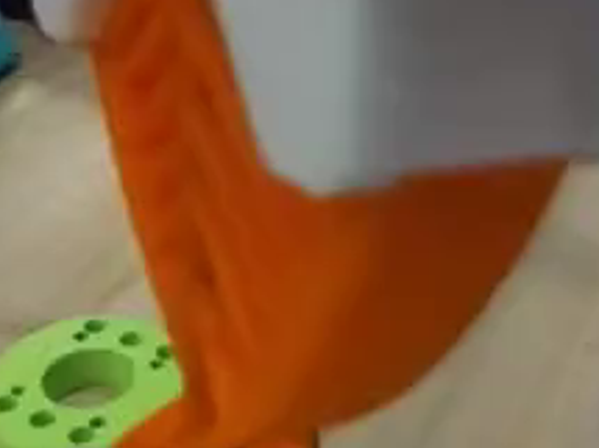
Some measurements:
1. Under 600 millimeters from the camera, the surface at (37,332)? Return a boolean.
True
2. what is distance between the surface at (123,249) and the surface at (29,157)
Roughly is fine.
It's about 125 millimeters.
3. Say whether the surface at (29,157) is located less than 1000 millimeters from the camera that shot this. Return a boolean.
True
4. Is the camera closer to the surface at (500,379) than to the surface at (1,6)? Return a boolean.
True
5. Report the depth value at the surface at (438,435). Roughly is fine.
410 millimeters or so.
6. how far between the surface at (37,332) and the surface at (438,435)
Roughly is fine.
roughly 177 millimeters
